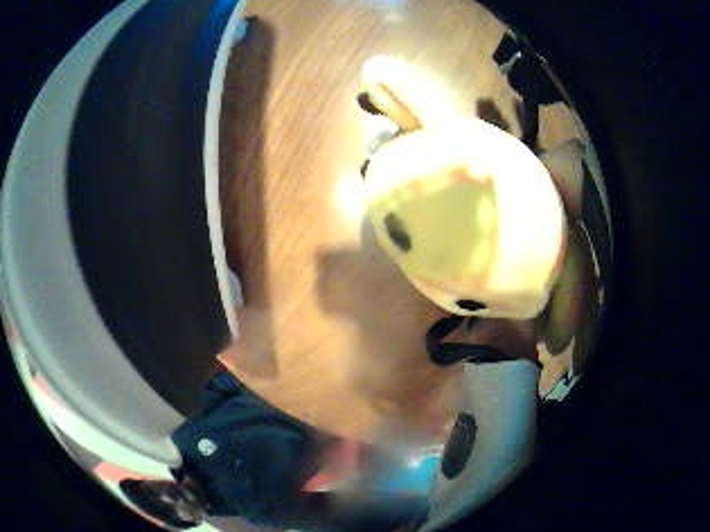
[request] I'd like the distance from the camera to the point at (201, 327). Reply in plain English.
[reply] That's 2.8 inches.
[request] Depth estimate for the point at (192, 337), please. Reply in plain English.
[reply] Its depth is about 2.5 inches.
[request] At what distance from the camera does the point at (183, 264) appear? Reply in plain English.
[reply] 2.2 inches from the camera.
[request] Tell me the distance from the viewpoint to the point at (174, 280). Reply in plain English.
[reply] Roughly 2.0 inches from the viewpoint.
